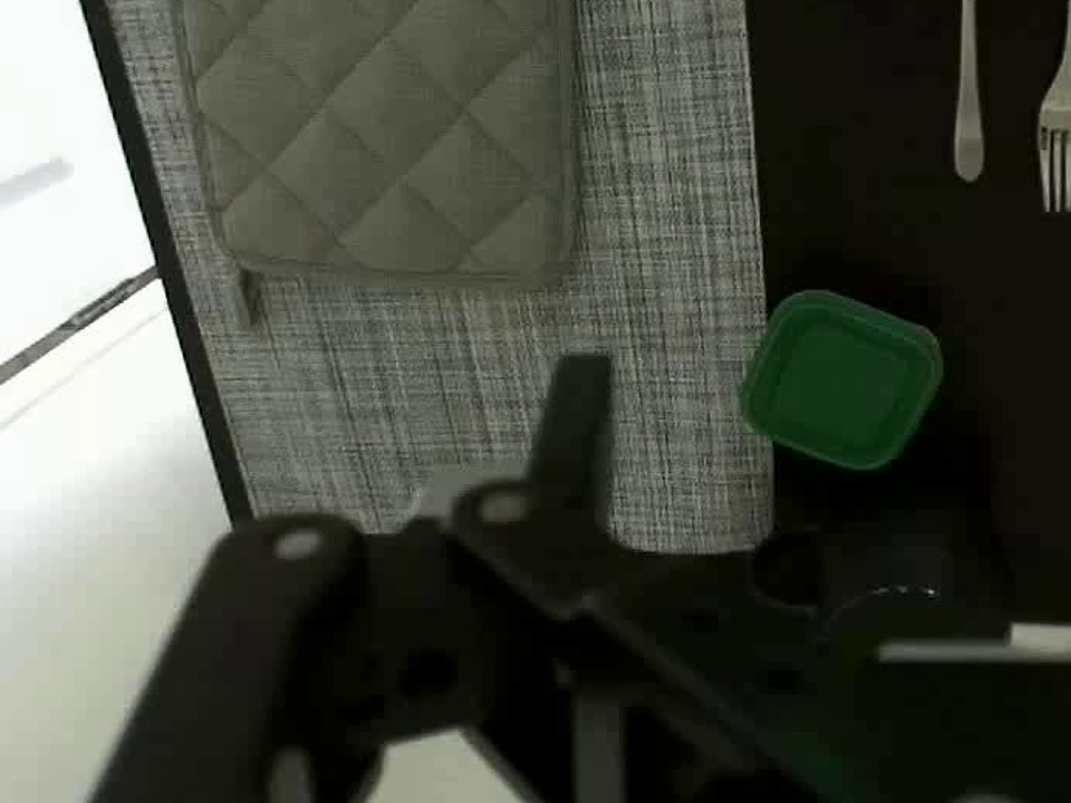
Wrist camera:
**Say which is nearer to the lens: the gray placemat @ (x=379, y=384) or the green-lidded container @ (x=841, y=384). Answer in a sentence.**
Of the gray placemat @ (x=379, y=384) and the green-lidded container @ (x=841, y=384), the one in front from the camera's view is the green-lidded container.

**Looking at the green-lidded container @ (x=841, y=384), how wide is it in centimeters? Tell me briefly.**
The green-lidded container @ (x=841, y=384) is roughly 9.1 cm across.

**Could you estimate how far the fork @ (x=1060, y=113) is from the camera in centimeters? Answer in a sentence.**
Relative to the camera, the fork @ (x=1060, y=113) sits at a depth of 53.3 cm.

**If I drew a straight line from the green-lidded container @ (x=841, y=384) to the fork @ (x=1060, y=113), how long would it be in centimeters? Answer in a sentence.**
The fork @ (x=1060, y=113) lies at a distance from the green-lidded container @ (x=841, y=384) of about 16.9 cm.

